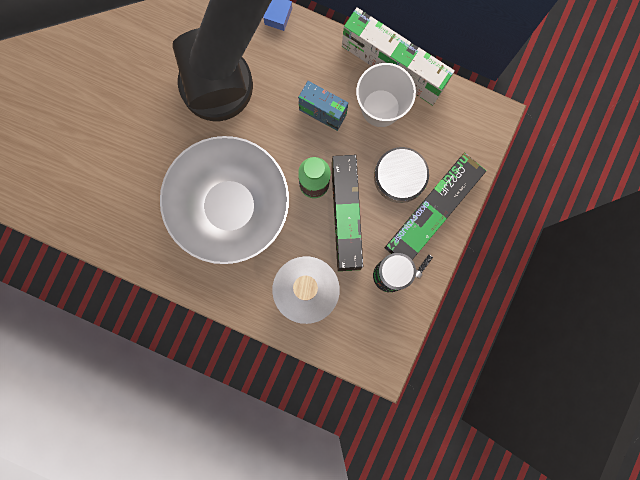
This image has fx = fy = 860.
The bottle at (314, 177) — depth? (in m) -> Approx. 1.22 metres.
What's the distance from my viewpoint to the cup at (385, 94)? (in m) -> Approx. 1.38 metres.
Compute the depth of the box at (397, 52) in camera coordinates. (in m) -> Approx. 1.29 metres.
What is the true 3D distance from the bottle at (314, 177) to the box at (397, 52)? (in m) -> Approx. 0.24 metres.
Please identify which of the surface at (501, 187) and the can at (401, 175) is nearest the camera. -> The can at (401, 175).
